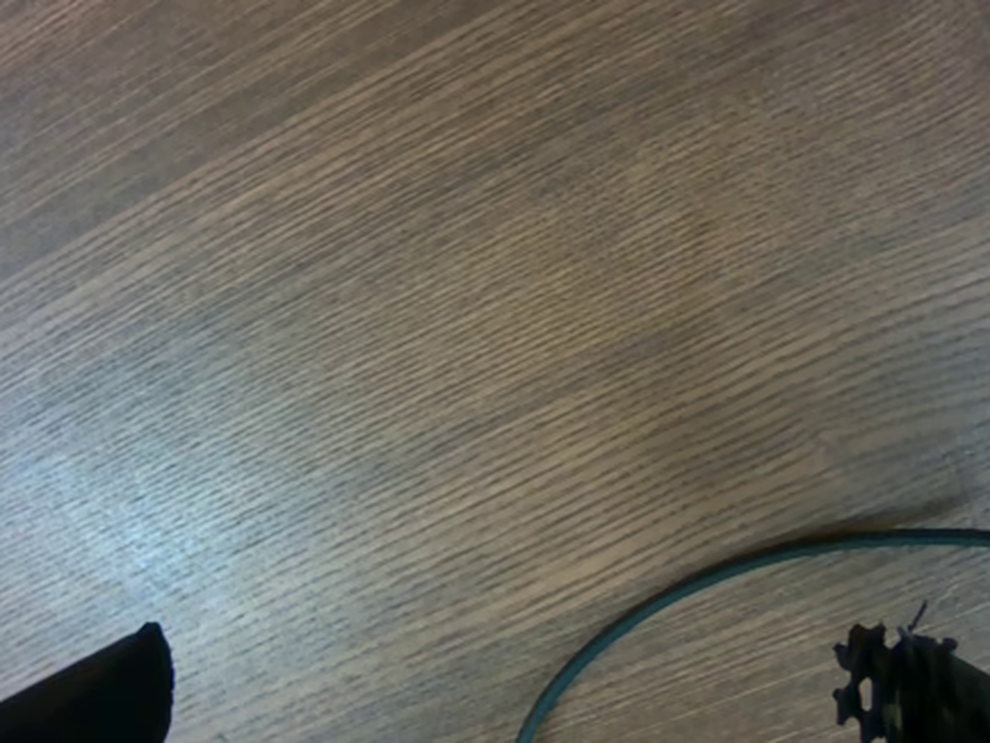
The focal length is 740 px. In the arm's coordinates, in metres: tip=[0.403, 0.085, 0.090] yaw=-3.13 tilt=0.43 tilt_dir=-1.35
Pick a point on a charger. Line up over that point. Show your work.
Charger: at (703, 577)
Going straight down, the gripper lands at: (567, 529)
Error right in the image: about 0.036 m
Error up in the image: about -0.011 m
Image right, in the arm's axes = (cos(yaw), sin(yaw)) = (cos(-3.13), sin(-3.13)) = (-1.000, -0.012)
Image up, in the arm's axes = (-sin(yaw), cos(yaw)) = (0.012, -1.000)
Move = error right * image right + error up * image up = 0.036 * (-1.000, -0.012) + (-0.011) * (0.012, -1.000) = (-0.036, 0.011) m
Goal = tip + move = (0.403, 0.085) + (-0.036, 0.011) = (0.367, 0.096) m
Length of the move = sqrt((-0.036)^2 + 0.011^2) = 0.038 m
Lined up before moving (within 0.02 m)? 0.038 >= 0.02, so no
